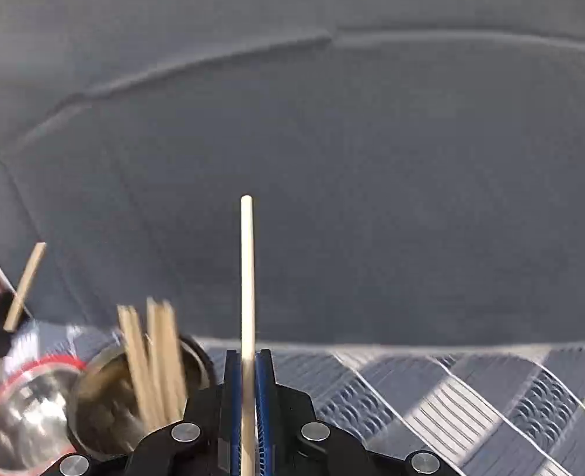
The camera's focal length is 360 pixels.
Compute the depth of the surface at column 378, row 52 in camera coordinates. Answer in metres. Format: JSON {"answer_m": 0.215}
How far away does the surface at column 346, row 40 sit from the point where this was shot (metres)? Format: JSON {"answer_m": 0.214}
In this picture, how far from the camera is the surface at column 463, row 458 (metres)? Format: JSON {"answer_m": 0.257}
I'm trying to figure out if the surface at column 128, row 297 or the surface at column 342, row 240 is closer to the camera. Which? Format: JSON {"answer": "surface at column 342, row 240"}
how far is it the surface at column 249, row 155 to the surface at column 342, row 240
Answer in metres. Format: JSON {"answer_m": 0.106}
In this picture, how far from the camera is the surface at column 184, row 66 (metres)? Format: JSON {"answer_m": 0.241}
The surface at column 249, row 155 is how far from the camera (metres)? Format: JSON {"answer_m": 0.277}
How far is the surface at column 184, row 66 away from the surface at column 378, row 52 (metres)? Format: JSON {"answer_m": 0.140}
